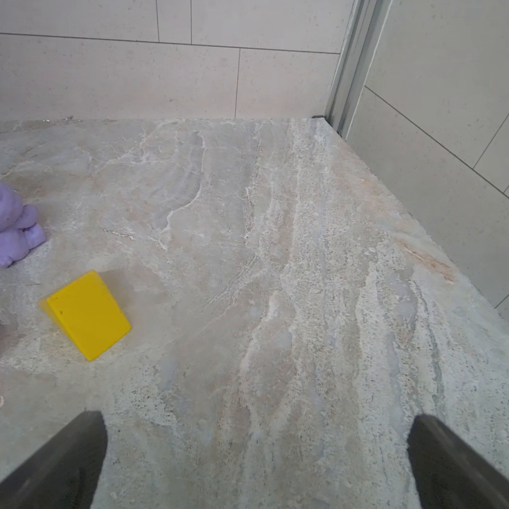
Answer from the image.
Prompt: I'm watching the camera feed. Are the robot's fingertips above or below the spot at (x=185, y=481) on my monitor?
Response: above

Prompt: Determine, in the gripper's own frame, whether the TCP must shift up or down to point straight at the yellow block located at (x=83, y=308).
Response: down

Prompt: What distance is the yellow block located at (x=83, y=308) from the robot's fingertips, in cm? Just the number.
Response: 14.1

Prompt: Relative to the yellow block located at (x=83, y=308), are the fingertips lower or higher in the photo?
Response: lower

